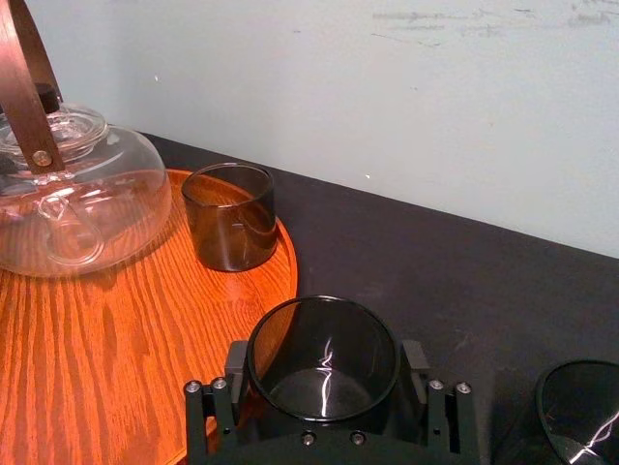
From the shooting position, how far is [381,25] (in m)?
0.32

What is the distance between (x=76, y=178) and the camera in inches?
9.82

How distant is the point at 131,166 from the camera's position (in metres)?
0.28

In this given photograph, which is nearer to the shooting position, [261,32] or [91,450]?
[91,450]

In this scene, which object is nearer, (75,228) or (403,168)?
(75,228)

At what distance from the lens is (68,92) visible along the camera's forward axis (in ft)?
1.89

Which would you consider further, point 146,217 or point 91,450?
point 146,217

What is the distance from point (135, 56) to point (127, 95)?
0.06 metres

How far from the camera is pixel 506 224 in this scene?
0.35 metres

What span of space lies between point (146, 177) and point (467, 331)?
25.3cm

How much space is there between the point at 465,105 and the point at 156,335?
29.3cm

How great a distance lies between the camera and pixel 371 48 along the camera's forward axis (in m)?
0.33

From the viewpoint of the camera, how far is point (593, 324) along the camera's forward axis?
0.25 m

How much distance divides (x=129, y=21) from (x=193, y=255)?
13.16 inches

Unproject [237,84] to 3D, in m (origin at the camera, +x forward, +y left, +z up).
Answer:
(0.417, 0.081, 0.169)

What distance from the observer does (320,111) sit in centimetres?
38.3

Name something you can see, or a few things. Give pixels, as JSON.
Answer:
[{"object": "spare glass", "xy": [579, 408]}]

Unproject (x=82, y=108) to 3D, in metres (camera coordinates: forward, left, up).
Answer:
(0.295, 0.179, 0.101)
